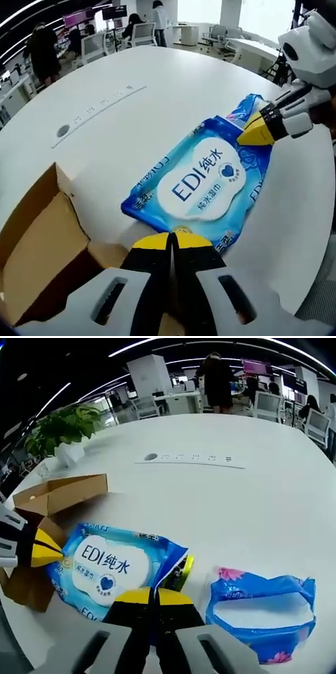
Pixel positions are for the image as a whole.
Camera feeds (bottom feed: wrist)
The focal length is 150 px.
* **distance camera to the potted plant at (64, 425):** 44.8 centimeters.
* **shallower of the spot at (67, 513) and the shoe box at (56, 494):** The shoe box at (56, 494).
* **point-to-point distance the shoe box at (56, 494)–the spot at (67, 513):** 15.6 centimeters.
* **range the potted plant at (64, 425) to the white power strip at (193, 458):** 55.9 centimeters.
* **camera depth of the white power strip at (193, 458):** 36.1 centimeters.
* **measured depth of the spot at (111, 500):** 30.7 centimeters.
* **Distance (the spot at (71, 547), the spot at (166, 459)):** 31.0 centimeters.
